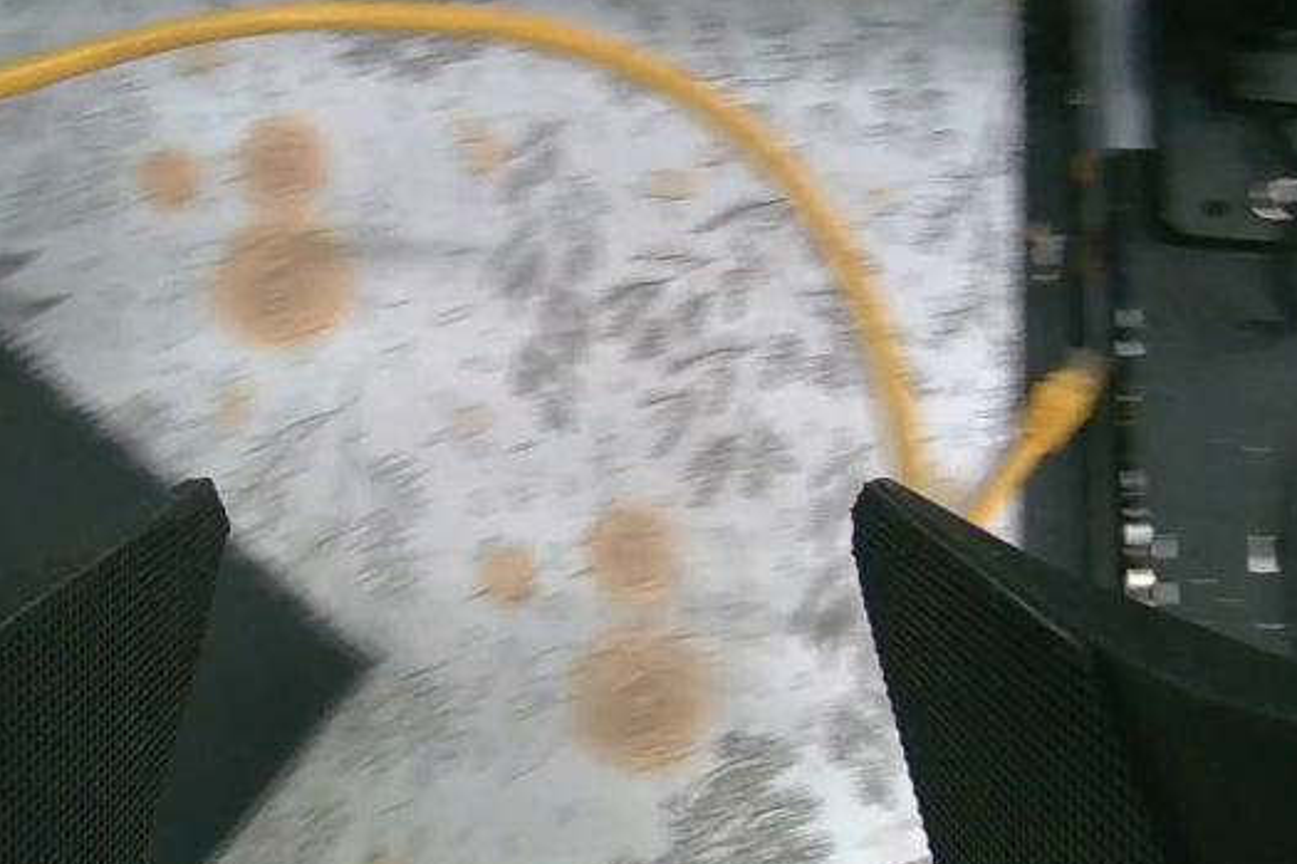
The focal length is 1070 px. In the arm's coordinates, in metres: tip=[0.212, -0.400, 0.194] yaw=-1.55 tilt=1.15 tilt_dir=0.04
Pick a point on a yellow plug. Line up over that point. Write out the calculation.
Yellow plug: pixel (1065, 394)
Spot straight below the gripper: (574, 580)
Offset right in the image ~ 0.153 m
Offset up in the image ~ 0.057 m
Image right, in the arm's axes = (cos(yaw), sin(yaw)) = (cos(-1.55), sin(-1.55)) = (0.021, -1.000)
Image up, in the arm's axes = (-sin(yaw), cos(yaw)) = (1.000, 0.021)
Move = offset right * image right + offset up * image up = 0.153 * (0.021, -1.000) + 0.057 * (1.000, 0.021) = (0.060, -0.152) m
Goal = tip + move = (0.212, -0.400) + (0.060, -0.152) = (0.272, -0.552) m
Length of the move = sqrt(0.060**2 + (-0.152)**2) = 0.163 m
Lined up before moving (within 0.02 m)? 0.163 >= 0.02, so no
